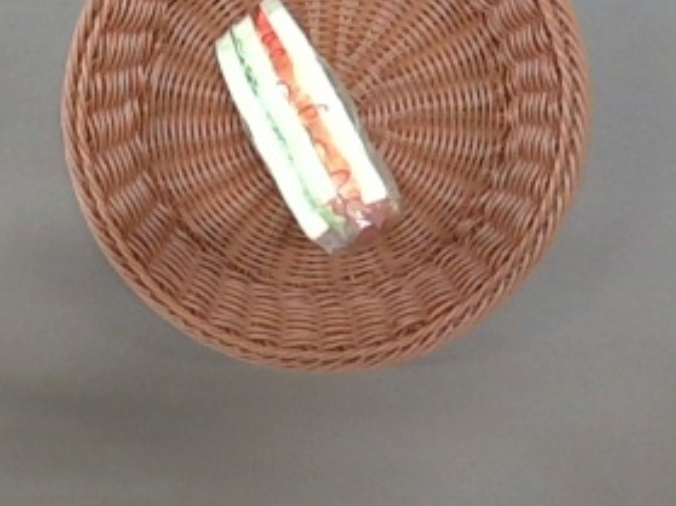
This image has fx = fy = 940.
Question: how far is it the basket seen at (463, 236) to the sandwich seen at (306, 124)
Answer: 14.5 centimeters

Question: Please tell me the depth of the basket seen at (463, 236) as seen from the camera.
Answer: 58.5 centimeters

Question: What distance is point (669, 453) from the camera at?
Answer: 64.8 centimeters

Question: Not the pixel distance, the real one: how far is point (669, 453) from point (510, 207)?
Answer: 22.1 centimeters

